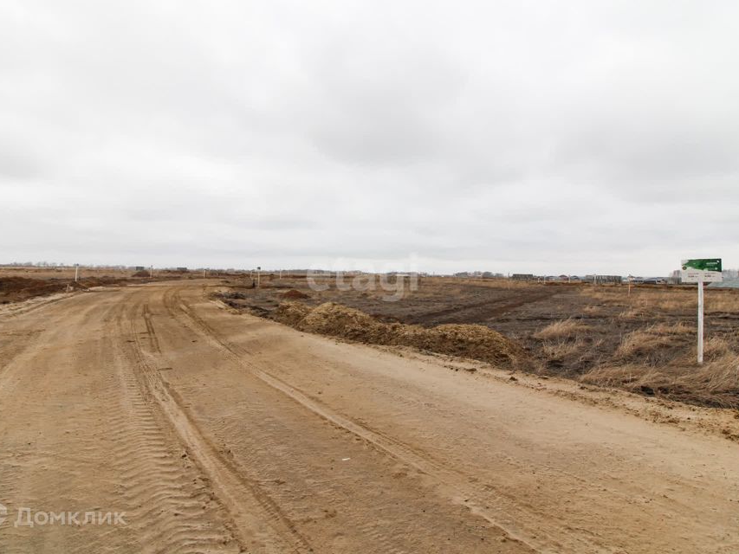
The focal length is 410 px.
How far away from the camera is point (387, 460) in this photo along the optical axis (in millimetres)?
4267

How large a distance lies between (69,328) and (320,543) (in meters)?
12.2

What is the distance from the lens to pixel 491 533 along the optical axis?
310 cm

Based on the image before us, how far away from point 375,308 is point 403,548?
1858cm

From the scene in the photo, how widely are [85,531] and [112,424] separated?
2335 mm

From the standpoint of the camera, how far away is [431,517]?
330 centimetres

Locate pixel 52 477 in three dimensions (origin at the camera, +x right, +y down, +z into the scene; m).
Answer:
(-2.90, 1.84, 3.73)

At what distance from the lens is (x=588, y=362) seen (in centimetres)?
985

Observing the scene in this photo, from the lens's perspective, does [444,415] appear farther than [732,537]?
Yes

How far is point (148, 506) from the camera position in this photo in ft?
11.0

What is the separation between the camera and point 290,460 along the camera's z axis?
4204mm

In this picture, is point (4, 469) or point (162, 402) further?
point (162, 402)

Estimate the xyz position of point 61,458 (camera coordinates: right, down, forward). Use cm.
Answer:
(-310, 183, 411)

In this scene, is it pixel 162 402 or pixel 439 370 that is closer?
pixel 162 402

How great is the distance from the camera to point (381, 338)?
39.2ft

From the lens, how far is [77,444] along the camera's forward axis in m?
4.46

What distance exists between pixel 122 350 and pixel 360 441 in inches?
280

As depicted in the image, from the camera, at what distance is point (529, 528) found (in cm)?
318

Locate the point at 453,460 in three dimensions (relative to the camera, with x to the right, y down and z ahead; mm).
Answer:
(877, 1918, 4325)

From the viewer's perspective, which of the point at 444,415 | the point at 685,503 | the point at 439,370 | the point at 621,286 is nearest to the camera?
the point at 685,503

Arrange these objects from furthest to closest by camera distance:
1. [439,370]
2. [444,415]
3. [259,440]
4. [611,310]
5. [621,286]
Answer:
[621,286] → [611,310] → [439,370] → [444,415] → [259,440]

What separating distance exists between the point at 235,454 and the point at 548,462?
329 cm

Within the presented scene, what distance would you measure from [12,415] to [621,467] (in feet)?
23.7
